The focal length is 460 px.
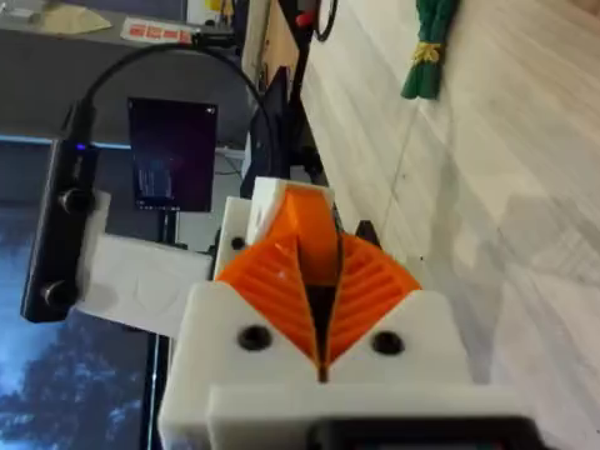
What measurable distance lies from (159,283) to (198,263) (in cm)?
2.9

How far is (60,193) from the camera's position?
0.305 metres

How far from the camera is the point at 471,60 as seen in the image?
0.356 meters

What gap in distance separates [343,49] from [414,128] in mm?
273

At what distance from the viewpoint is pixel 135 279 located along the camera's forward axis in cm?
30.5

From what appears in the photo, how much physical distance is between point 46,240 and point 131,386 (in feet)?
7.348

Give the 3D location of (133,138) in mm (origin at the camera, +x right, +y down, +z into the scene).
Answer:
(-730, -382, 2018)

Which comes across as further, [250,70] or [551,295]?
[250,70]

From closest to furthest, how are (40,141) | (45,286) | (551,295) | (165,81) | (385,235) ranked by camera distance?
(551,295), (45,286), (385,235), (40,141), (165,81)

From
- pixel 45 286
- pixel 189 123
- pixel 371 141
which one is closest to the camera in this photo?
pixel 45 286

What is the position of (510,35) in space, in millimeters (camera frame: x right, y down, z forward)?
(147, -132, 314)

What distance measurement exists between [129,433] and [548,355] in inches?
92.33

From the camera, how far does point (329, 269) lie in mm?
178

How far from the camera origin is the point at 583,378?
9.75 inches

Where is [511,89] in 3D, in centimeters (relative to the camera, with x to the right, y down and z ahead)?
(14.6, -9.4, 31.0)

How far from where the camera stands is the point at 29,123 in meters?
2.751

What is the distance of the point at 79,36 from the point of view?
9.962ft

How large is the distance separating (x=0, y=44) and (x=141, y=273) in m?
3.283

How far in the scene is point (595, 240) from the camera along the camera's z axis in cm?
24.2

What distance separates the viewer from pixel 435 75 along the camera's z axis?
15.75 inches

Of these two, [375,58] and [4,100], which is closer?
[375,58]

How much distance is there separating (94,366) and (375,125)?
2197mm
